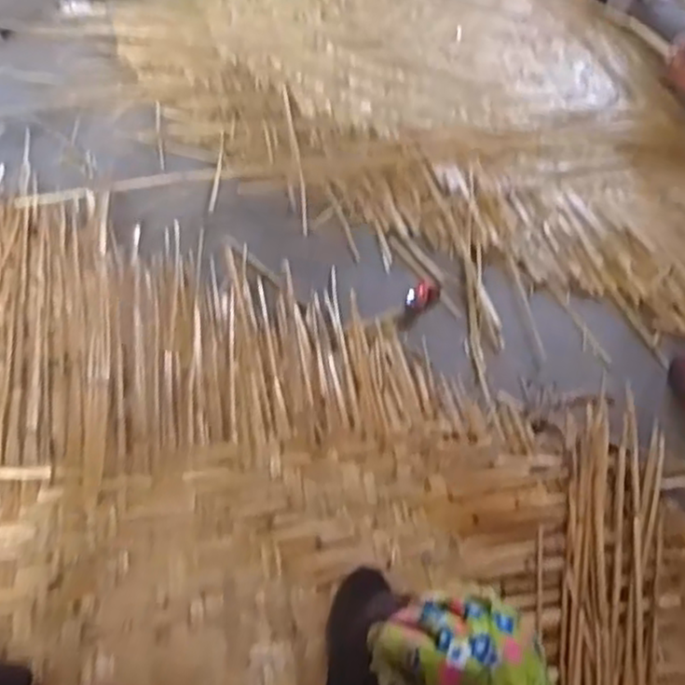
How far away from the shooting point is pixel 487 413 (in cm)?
112.2

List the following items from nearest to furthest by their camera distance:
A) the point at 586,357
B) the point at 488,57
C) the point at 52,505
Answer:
the point at 52,505
the point at 586,357
the point at 488,57

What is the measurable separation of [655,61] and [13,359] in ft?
5.392

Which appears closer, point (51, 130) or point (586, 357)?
point (586, 357)

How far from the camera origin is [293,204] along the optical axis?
1.399m

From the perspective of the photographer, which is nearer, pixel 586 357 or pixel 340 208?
pixel 586 357

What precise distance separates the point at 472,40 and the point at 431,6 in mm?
224

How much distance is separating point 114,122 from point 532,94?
0.983 m

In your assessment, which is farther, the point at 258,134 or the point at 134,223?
the point at 258,134

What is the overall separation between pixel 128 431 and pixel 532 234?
822 millimetres

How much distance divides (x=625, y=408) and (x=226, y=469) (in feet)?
2.007

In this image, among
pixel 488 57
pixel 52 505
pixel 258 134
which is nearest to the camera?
pixel 52 505

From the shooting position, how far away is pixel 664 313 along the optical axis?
1.271 m

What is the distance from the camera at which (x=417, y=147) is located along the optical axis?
1490mm

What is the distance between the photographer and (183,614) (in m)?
0.942

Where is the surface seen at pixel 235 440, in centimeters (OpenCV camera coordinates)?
(-15.5, 14.0, 107.5)

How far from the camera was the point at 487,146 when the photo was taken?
150.5 cm

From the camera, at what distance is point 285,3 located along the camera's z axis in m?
1.919

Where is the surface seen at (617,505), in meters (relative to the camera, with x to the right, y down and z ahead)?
(0.388, 0.227, 1.020)

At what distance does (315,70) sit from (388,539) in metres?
1.140

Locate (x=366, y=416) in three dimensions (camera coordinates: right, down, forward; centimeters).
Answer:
(3.8, 10.9, 110.3)

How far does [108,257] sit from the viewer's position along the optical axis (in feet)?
4.241

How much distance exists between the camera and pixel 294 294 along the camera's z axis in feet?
4.190
